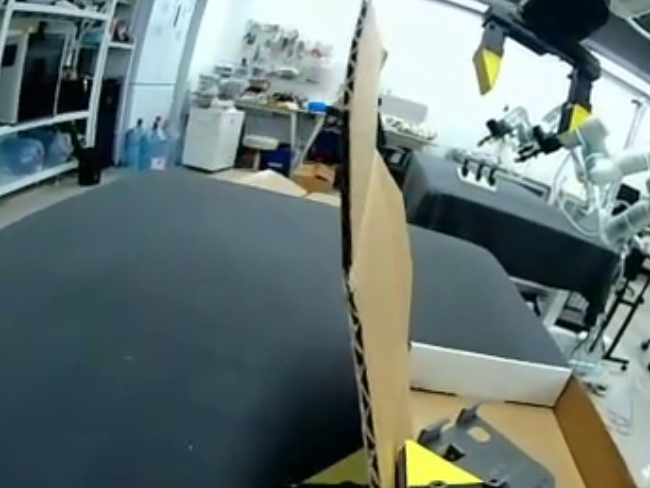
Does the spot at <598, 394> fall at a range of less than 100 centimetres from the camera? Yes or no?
No.
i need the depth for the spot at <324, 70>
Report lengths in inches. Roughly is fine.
182 inches.
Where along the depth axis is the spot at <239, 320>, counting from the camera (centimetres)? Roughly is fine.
32 centimetres.
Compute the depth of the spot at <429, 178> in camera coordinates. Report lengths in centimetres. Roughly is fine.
132 centimetres.
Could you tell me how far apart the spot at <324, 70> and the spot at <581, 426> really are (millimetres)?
4956 millimetres.
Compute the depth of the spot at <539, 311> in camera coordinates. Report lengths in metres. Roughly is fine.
1.53 metres.
